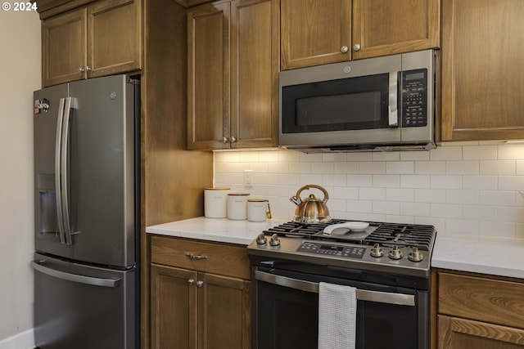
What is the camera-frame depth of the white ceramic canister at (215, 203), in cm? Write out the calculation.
Opposite edges: (216, 187), (216, 218)
Real size across the view ≈ 21.0 cm
Apparent size = 218 - 187 = 31 px
Focal length ≈ 350 px
Distance = focal length × real size / apparent size = 350 × 21.0 / 31 = 237.1 cm
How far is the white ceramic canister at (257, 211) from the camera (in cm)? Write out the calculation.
Opposite edges: (246, 214), (271, 214)
Real size across the view ≈ 15.6 cm
Apparent size = 271 - 246 = 25 px
Distance = focal length × real size / apparent size = 350 × 15.6 / 25 = 218.4 cm
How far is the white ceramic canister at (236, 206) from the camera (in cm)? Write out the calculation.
Opposite edges: (238, 192), (238, 220)
Real size across the view ≈ 18.3 cm
Apparent size = 220 - 192 = 28 px
Distance = focal length × real size / apparent size = 350 × 18.3 / 28 = 228.8 cm
